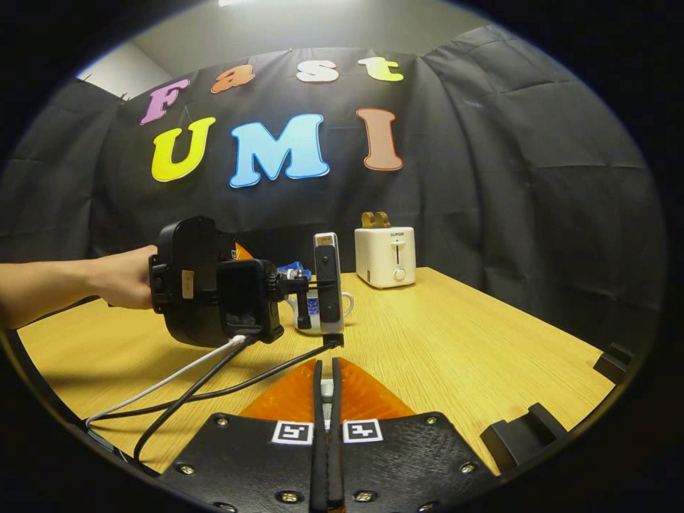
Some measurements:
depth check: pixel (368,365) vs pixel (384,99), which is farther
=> pixel (384,99)
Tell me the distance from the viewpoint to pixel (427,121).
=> 73.3 cm
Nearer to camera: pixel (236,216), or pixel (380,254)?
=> pixel (380,254)
